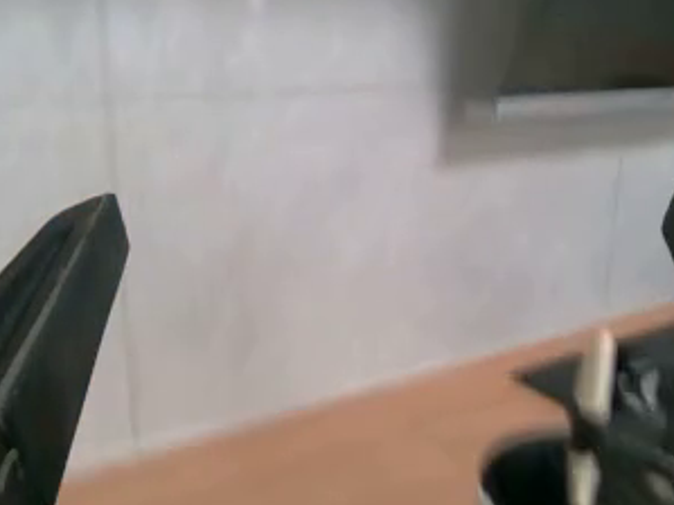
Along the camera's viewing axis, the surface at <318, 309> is 99 cm out.
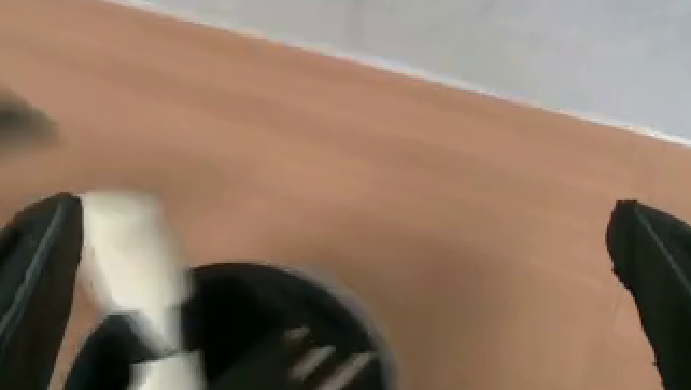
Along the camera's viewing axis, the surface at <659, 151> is 69 cm out.
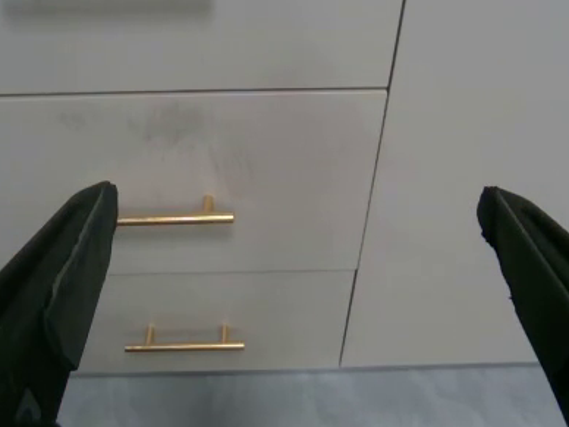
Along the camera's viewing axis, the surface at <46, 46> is 36 cm out.
